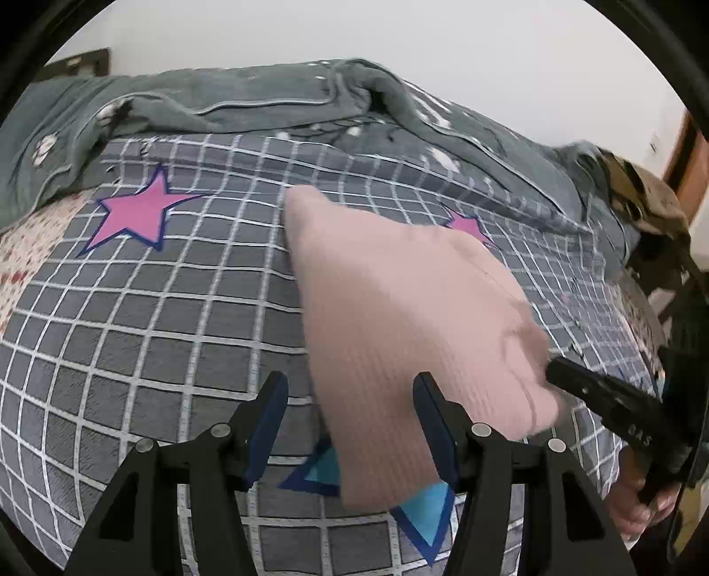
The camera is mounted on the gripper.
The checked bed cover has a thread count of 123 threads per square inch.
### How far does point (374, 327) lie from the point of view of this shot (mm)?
147 millimeters

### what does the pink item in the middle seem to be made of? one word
Fabric

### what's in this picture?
A piece of pink clothing lies on a bed with a grey checked, star-patterned cover, with black gripper parts in front and a hand at the right edge.

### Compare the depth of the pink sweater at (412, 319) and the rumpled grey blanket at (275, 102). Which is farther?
the rumpled grey blanket

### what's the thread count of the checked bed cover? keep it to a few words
123 threads per square inch

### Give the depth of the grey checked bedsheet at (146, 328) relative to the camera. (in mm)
162 millimeters

